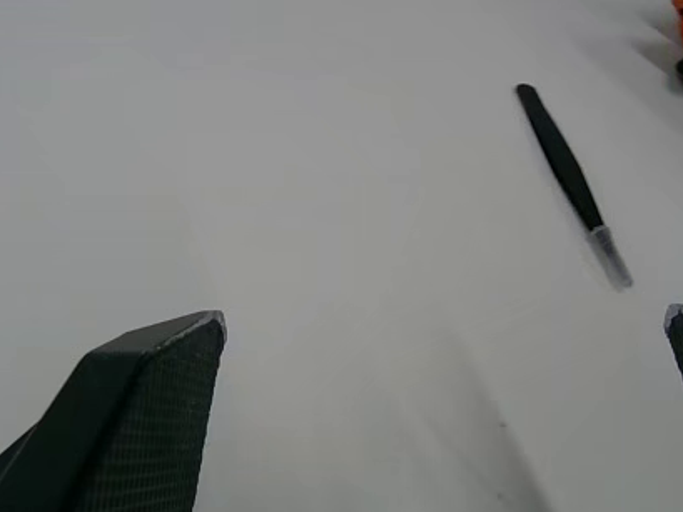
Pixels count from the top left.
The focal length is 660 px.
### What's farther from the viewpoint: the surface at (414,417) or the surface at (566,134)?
surface at (566,134)

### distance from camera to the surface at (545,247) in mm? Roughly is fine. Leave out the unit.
195

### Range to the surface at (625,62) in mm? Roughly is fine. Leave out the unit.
291

